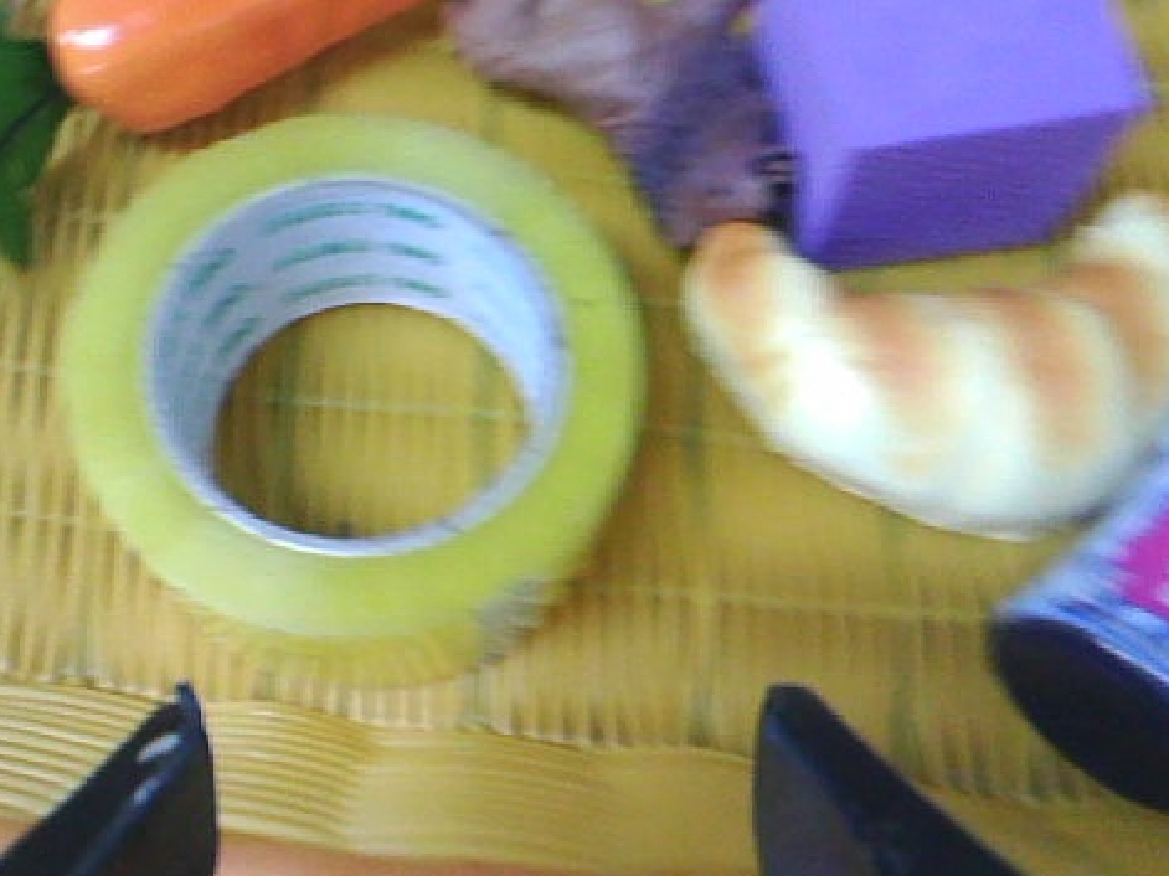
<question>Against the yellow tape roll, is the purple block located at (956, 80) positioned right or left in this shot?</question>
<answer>Right.</answer>
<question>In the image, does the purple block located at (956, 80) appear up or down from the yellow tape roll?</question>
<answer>Up.</answer>
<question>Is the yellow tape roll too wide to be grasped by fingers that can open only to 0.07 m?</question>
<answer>Yep.</answer>
